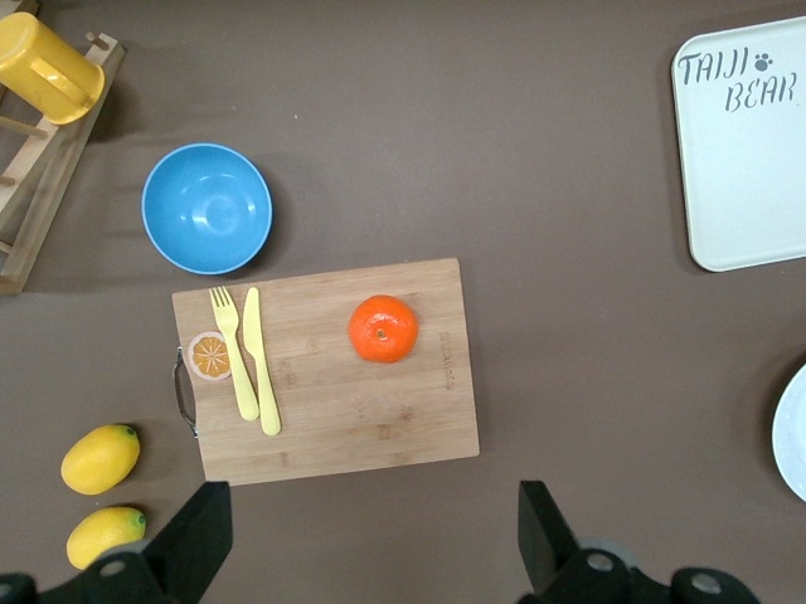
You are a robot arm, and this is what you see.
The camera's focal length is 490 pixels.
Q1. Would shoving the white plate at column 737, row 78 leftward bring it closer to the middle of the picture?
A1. Yes.

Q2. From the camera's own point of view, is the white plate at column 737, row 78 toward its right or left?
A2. Right.

